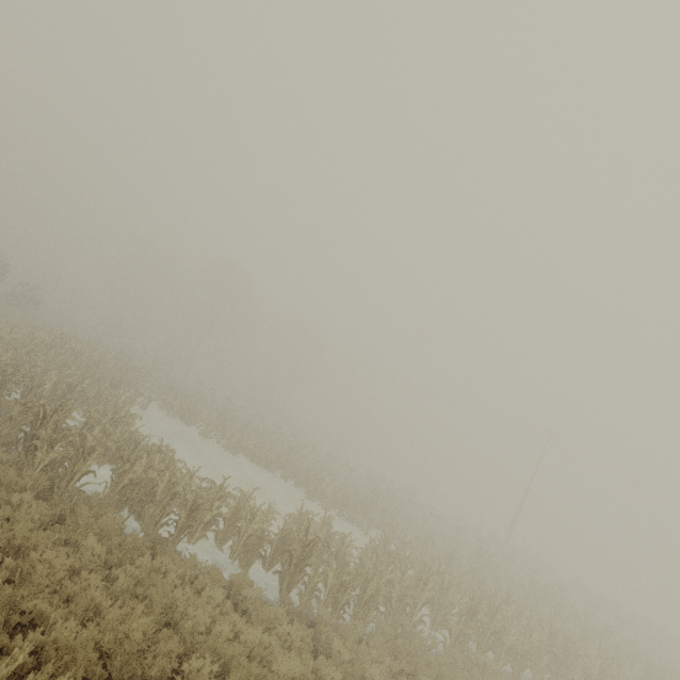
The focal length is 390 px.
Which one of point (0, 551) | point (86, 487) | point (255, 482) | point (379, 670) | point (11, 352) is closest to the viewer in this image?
point (0, 551)

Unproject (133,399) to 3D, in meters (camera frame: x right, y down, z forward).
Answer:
(-11.37, 3.32, 21.64)

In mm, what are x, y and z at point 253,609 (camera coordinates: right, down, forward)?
(-1842, 5785, 8354)

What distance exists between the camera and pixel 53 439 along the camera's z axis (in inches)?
374

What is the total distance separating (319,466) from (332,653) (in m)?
17.0

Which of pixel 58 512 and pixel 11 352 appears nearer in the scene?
pixel 58 512

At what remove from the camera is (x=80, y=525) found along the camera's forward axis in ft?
26.8

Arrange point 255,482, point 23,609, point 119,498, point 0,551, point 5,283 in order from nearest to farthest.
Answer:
point 23,609 < point 0,551 < point 119,498 < point 255,482 < point 5,283

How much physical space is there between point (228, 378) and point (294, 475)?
110 feet

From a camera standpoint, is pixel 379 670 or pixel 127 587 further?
pixel 379 670

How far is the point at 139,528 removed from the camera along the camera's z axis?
10.4m

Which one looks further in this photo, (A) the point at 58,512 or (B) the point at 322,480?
(B) the point at 322,480

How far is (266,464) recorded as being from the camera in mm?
22896

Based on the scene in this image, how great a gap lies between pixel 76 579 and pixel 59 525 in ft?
6.17

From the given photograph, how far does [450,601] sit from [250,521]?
7.69 metres

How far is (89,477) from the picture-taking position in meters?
12.1

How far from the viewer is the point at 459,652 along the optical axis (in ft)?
36.2

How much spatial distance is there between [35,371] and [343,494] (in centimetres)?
1512

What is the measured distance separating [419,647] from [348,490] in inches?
517

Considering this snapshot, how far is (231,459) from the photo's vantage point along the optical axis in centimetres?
2264
